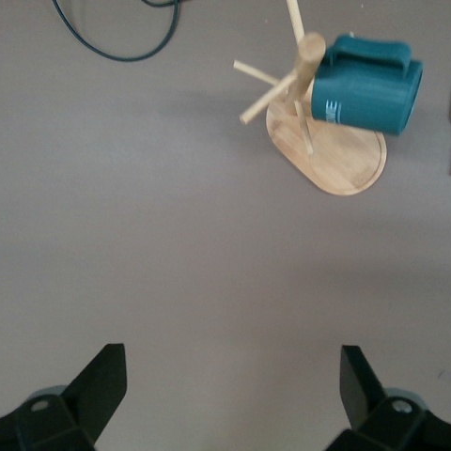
Operator: Give the fingertip-relative position of the small handle located at (394,54), gripper frame. Measure in inches. Format: JSON Positive means left and up and forward.
Robot: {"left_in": -5.4, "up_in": 8.2, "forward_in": 7.4}
Operator: Tell me whether the jaws would still fall short of the small dark teal cup once pushed 20 inches along their axis. Format: JSON
Robot: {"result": false}
Operator: How far to the left or right of where the gripper is pointing is the small dark teal cup in inches? Format: JSON Use signs: + is left.
Robot: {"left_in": -4.8}
